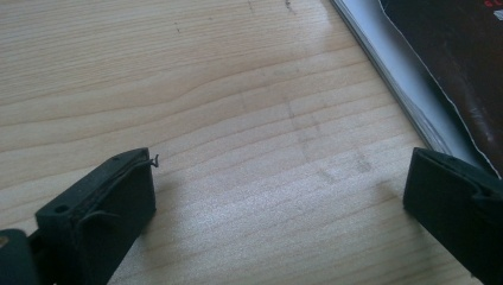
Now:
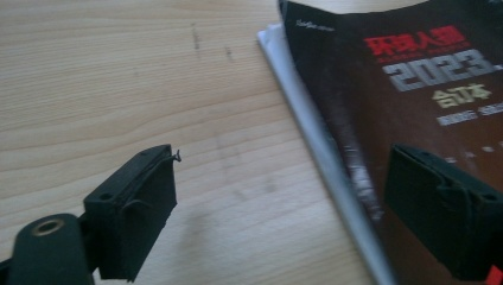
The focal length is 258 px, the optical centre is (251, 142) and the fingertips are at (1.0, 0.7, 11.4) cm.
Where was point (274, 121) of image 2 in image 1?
[357, 83]
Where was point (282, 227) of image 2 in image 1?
[387, 217]
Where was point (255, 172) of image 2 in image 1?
[341, 147]
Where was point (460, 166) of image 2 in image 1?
out of view
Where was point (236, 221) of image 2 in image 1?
[325, 209]
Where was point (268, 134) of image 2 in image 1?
[352, 99]
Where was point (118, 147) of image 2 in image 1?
[165, 117]
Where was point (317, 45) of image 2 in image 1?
out of view
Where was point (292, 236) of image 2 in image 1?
[401, 229]
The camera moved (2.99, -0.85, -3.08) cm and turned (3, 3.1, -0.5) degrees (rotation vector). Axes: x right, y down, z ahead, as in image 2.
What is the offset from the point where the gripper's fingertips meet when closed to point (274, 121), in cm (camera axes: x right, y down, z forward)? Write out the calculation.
Match in image 1: (357, 83)
Lens distortion: small
Without the rotation = (357, 83) rotated by (-3, -3.1, 0.5) degrees = (340, 99)
Parallax in x = 340 - 274 = 66 px
Pixels from centre = 340 - 251 = 89 px
Depth = (focal length * move right - pixels from centre * move ahead) / parallax = (258 * 2.99 - 89 * (-3.08)) / 66 = (771.42 - (-274.12)) / 66 = 1045.54 / 66 = 15.8 cm
Right of the camera = (x - centre x) * depth / focal length = (274 - 251) * 15.8 / 258 = 1.4 cm
Down from the camera = (y - centre y) * depth / focal length = (121 - 142) * 15.8 / 258 = -1.3 cm
From the fingertips = (right, down, depth) - fingertips = (1.4, -1.3, 15.8) - (1.0, 0.7, 11.4) = (0.4, -2.0, 4.4) cm
If I closed now, would that point be between the fingertips? no
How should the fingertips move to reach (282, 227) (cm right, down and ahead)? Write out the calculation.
Match in image 1: (387, 217)
Lens distortion: small
Without the rotation = (387, 217) rotated by (-3, -3.1, 0.5) degrees = (371, 231)
Parallax in x = 371 - 282 = 89 px
Pixels from centre = 371 - 251 = 120 px
Depth = (focal length * move right - pixels from centre * move ahead) / parallax = (258 * 2.99 - 120 * (-3.08)) / 89 = (771.42 - (-369.6)) / 89 = 1141.02 / 89 = 12.8 cm
Right of the camera = (x - centre x) * depth / focal length = (282 - 251) * 12.8 / 258 = 1.5 cm
Down from the camera = (y - centre y) * depth / focal length = (227 - 142) * 12.8 / 258 = 4.2 cm
From the fingertips = (right, down, depth) - fingertips = (1.5, 4.2, 12.8) - (1.0, 0.7, 11.4) = (0.5, 3.5, 1.4) cm
If I closed now, would that point be between the fingertips? no
